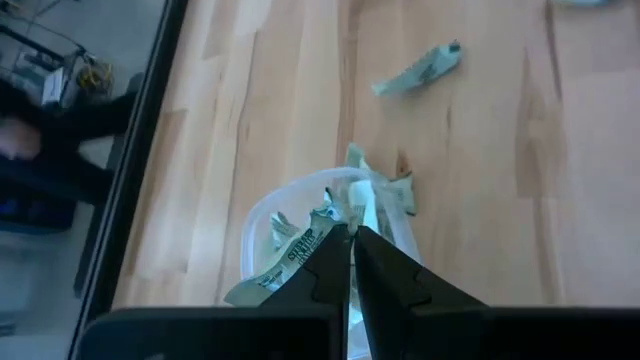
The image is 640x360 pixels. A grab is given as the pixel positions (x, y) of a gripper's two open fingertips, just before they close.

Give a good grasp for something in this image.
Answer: [[408, 58], [427, 98]]

